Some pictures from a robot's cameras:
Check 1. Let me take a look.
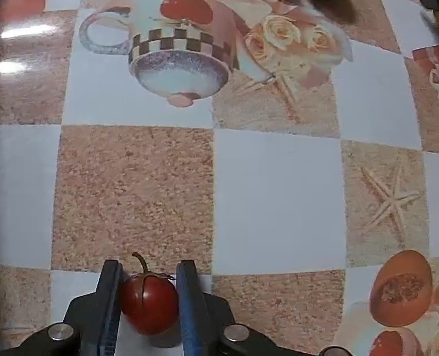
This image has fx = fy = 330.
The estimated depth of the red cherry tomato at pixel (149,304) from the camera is 10.8 centimetres.
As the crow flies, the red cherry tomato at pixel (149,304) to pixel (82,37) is 12.4 centimetres.
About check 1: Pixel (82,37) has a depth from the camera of 13.7 centimetres.
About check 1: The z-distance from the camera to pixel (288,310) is 13.6 centimetres.
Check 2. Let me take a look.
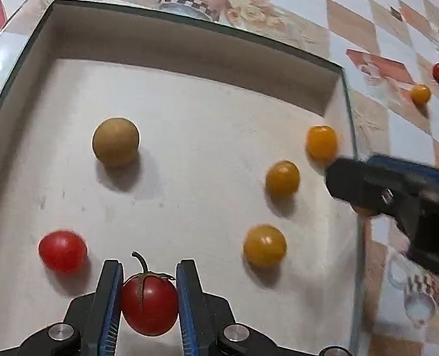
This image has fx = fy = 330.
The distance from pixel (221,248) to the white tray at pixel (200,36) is 13.8 centimetres.
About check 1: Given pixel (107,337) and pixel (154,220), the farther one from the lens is pixel (154,220).
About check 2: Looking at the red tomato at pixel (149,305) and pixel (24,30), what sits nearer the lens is the red tomato at pixel (149,305).
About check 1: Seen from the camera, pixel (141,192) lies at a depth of 13.1 centimetres.
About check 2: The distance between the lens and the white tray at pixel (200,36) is 20.8 centimetres.
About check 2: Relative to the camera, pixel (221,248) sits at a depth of 18.0 centimetres.
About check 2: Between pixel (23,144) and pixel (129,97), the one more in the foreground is pixel (23,144).
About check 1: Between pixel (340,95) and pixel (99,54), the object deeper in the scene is pixel (340,95).
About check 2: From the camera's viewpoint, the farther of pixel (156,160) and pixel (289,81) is pixel (289,81).
